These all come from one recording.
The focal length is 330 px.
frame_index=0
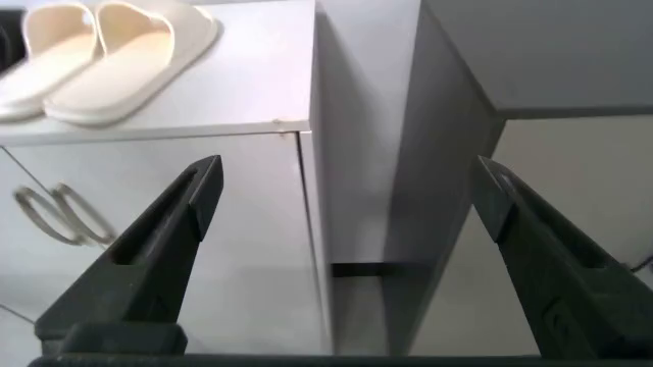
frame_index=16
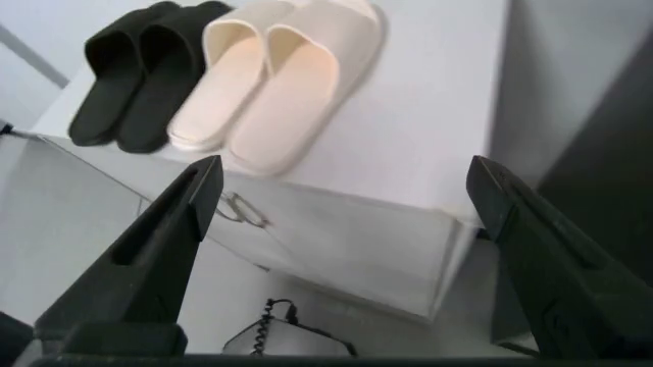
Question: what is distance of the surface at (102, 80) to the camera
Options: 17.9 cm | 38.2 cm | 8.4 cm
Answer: 38.2 cm

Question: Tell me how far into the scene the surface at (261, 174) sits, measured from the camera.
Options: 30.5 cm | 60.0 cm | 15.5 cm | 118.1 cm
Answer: 30.5 cm

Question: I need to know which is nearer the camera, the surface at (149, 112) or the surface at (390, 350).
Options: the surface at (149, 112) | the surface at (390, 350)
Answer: the surface at (149, 112)

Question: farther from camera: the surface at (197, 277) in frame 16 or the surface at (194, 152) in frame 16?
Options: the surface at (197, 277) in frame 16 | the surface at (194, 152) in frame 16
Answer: the surface at (197, 277) in frame 16

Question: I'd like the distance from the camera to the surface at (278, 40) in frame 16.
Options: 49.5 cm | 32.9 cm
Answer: 32.9 cm

